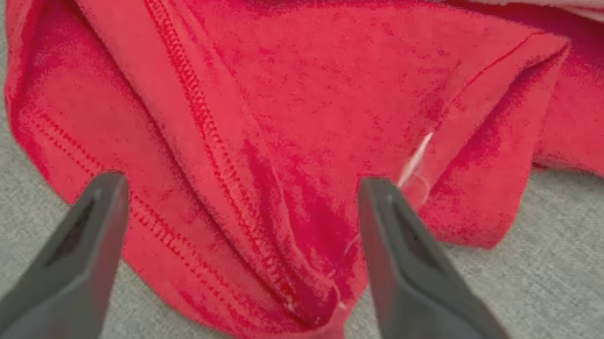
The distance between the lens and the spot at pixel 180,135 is 7 inches.
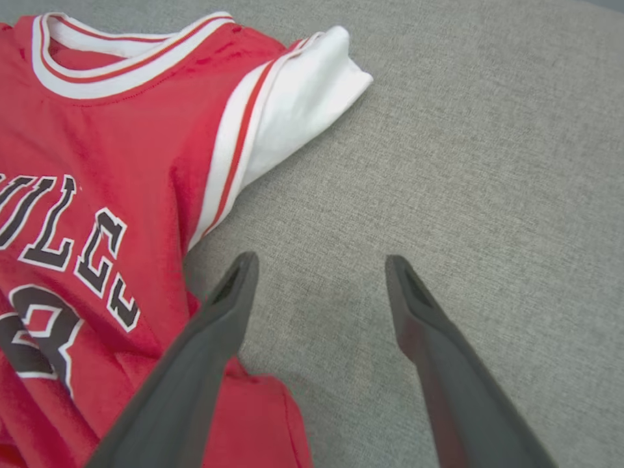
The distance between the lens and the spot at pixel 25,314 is 6 inches.
